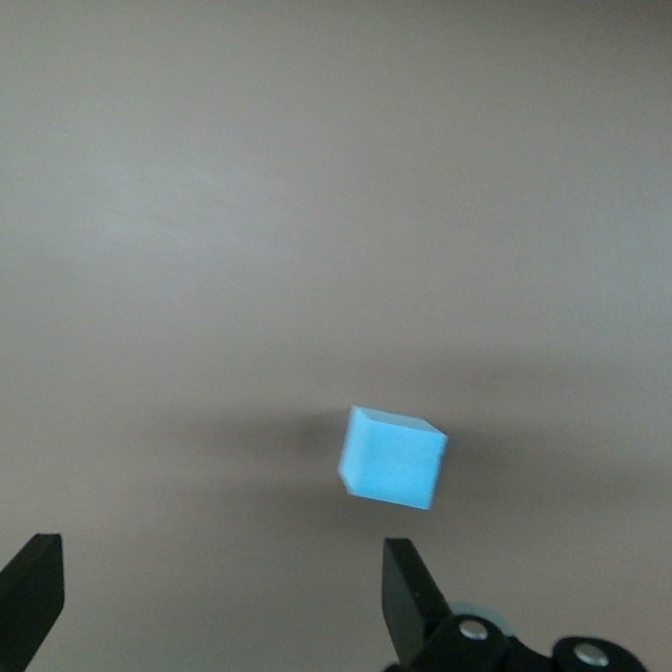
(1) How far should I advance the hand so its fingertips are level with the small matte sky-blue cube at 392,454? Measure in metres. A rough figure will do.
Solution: approximately 0.23 m
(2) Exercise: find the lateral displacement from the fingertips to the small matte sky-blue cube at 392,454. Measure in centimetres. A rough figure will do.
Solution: right by 11 cm
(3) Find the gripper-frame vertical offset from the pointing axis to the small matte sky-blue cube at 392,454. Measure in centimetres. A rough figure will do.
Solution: down by 4 cm
